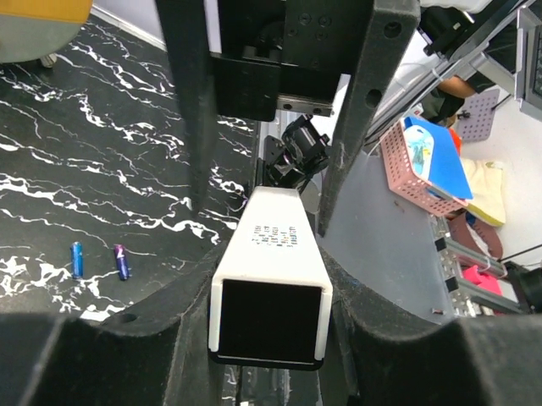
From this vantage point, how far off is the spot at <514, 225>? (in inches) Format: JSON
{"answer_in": 88.8}
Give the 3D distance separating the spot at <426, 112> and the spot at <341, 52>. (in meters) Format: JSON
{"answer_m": 1.555}
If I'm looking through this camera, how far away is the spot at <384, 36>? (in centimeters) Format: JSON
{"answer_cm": 15.7}
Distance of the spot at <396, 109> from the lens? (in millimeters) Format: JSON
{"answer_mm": 877}
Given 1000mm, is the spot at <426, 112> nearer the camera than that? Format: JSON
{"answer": false}
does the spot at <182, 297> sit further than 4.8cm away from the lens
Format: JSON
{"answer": true}
